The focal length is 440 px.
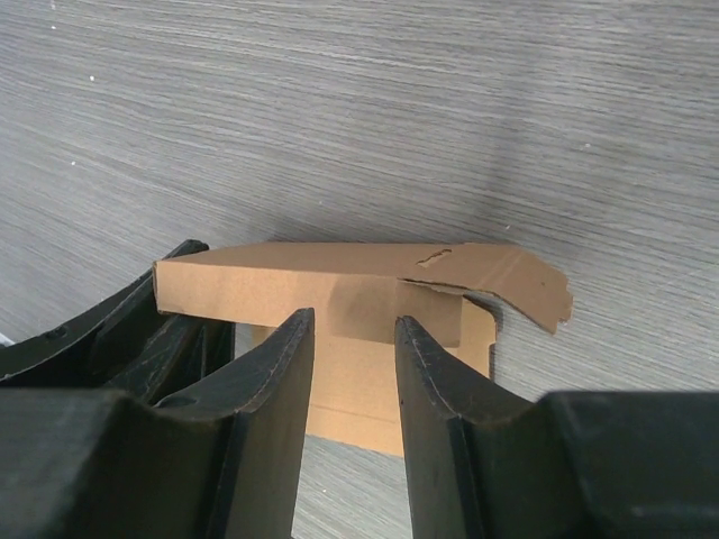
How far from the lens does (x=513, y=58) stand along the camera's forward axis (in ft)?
0.643

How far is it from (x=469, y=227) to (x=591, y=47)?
0.301 feet

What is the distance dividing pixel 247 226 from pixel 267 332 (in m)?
0.072

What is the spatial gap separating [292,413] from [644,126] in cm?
17.9

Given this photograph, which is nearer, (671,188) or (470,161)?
(671,188)

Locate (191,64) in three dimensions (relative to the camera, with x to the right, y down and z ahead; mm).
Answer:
(-109, -131, 280)

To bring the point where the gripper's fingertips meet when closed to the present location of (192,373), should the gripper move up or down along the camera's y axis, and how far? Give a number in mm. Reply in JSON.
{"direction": "down", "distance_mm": 34}

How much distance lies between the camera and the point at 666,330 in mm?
190

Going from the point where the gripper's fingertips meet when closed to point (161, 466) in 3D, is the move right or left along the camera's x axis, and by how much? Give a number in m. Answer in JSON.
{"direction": "left", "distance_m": 0.017}

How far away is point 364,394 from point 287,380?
0.583 ft

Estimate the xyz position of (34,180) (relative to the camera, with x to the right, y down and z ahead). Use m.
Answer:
(-0.290, -0.079, 0.386)

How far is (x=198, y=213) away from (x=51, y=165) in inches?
6.80

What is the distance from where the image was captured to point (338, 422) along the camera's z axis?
0.900 feet

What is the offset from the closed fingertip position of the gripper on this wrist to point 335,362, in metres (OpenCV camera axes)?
(-0.013, 0.039, 0.118)

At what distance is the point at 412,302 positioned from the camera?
0.152 meters

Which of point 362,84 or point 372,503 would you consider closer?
point 362,84

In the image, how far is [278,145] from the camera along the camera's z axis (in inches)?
10.33

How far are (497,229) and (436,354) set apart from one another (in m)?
0.127

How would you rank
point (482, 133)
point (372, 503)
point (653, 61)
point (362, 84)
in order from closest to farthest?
point (653, 61) < point (482, 133) < point (362, 84) < point (372, 503)

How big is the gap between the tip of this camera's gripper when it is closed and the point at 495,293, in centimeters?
4.8

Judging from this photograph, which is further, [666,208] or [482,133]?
[482,133]

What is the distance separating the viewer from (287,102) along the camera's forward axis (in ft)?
0.833

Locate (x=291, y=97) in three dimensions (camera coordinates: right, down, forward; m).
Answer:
(-0.040, -0.099, 0.252)

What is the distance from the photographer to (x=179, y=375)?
0.208 meters

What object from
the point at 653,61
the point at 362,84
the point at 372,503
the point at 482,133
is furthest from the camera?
the point at 372,503

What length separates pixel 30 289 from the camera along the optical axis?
1.399ft

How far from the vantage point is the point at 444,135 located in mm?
217
